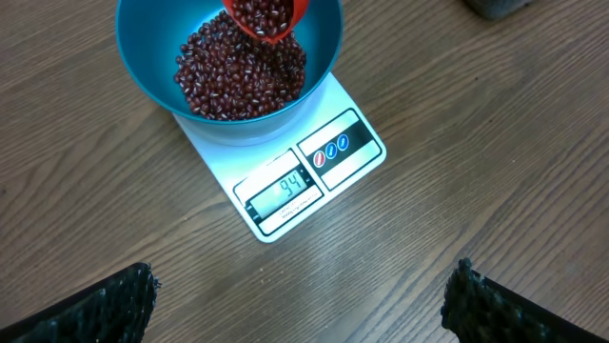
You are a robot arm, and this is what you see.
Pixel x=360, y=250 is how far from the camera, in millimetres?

approximately 304 millimetres

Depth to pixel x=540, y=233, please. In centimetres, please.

approximately 31.7 centimetres

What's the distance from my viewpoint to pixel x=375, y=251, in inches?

approximately 12.0 inches

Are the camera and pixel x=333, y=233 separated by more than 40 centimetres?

no

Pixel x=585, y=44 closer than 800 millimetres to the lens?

yes

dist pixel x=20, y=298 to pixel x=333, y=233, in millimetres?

approximately 293 millimetres

